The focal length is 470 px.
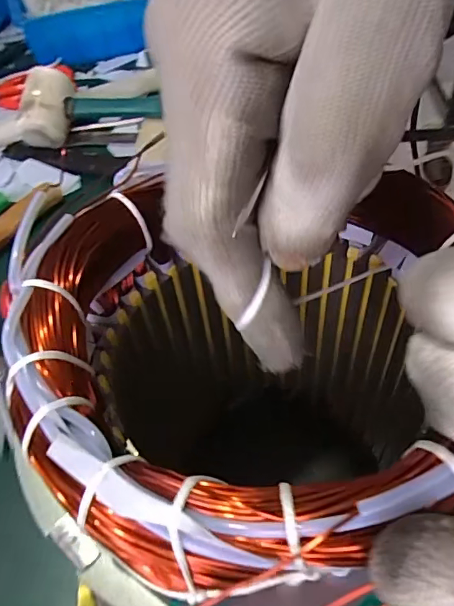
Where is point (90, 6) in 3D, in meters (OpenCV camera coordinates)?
(-0.164, -0.358, 0.616)

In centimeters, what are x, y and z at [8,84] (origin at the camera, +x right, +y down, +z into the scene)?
(-25.9, -25.6, 59.8)

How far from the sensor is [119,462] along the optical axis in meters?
0.095

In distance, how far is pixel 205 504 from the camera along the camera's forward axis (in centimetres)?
8.4

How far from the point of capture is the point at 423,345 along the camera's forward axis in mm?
97

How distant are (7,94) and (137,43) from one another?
178 millimetres

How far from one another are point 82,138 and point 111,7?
0.654 ft

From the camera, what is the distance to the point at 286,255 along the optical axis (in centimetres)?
11.3

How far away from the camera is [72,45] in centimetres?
62.2

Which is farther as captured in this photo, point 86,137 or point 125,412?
point 86,137

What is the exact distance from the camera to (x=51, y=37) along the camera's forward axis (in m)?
0.612

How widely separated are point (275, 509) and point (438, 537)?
0.028 m

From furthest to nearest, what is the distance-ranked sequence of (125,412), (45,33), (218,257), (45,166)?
1. (45,33)
2. (45,166)
3. (125,412)
4. (218,257)

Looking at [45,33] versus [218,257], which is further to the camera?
[45,33]

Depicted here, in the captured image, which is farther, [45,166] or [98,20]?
[98,20]

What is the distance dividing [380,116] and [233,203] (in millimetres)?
35

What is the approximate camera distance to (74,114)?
501 mm

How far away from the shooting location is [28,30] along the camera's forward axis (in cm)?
60.7

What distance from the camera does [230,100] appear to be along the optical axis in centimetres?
10.0

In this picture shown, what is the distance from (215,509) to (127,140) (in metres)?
0.502

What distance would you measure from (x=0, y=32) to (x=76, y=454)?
83.7cm

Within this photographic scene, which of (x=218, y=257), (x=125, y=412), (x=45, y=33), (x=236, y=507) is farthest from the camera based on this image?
(x=45, y=33)

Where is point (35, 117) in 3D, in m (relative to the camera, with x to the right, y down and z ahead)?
(-0.184, -0.176, 0.480)
